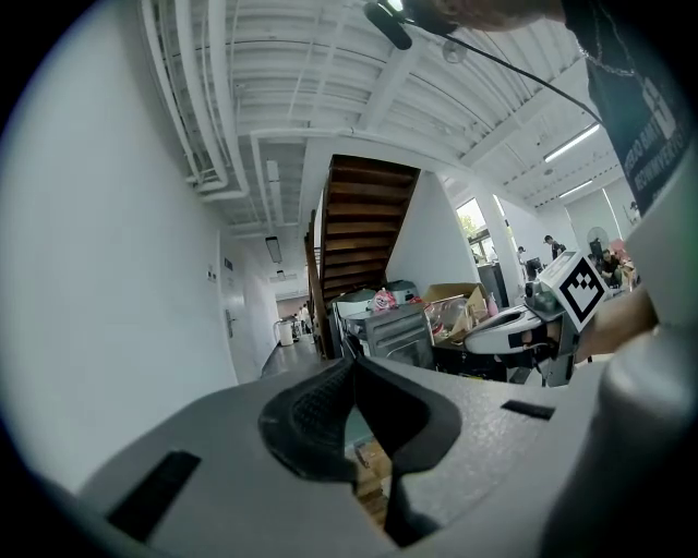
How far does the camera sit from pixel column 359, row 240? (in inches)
101.5 in

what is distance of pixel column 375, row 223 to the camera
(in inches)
97.2 in

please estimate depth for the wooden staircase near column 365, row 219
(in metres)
2.380 m

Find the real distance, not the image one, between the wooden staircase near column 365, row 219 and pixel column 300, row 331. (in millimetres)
5317 mm

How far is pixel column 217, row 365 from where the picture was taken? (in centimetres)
117.9 cm

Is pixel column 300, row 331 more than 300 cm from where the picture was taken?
Yes

